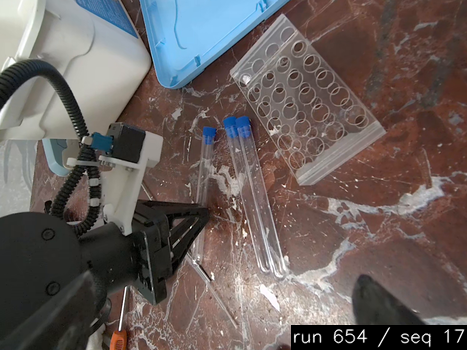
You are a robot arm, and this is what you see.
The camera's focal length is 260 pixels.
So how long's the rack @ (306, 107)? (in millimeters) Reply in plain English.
At its longest, the rack @ (306, 107) measures roughly 136 millimeters.
